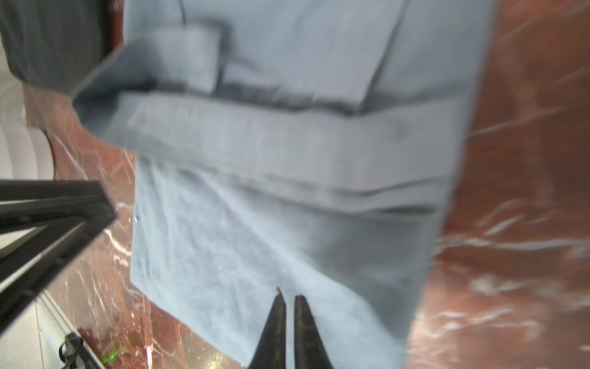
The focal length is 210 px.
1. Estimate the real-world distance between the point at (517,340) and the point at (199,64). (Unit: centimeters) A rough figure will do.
approximately 19 centimetres
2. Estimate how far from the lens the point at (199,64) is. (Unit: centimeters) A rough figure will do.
approximately 11 centimetres
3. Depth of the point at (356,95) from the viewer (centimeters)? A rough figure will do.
approximately 9 centimetres
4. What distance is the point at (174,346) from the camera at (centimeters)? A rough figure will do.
approximately 22 centimetres
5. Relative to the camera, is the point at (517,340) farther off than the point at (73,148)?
no
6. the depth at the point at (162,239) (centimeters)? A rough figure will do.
approximately 15 centimetres
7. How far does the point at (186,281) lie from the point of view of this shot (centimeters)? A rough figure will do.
approximately 15 centimetres
